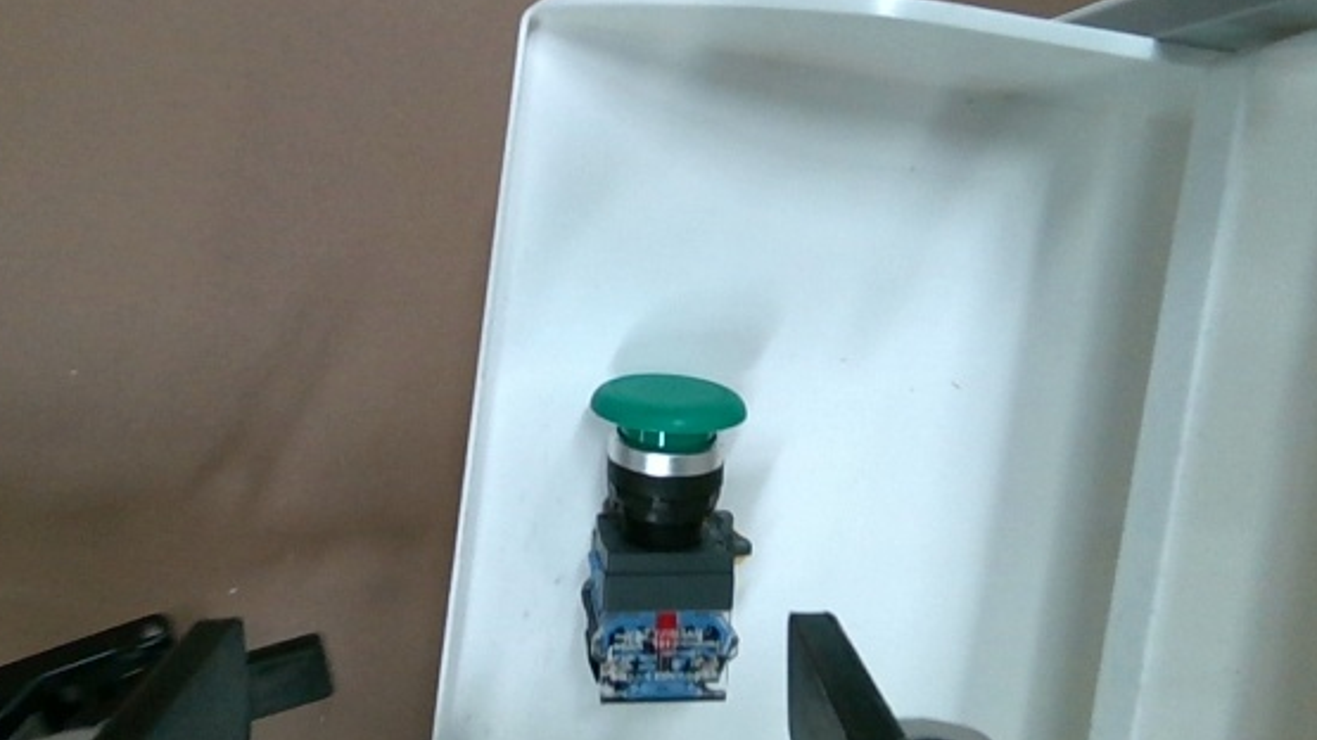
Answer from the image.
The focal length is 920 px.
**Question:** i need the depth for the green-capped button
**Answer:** 0.220m

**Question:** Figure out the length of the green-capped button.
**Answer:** 0.036m

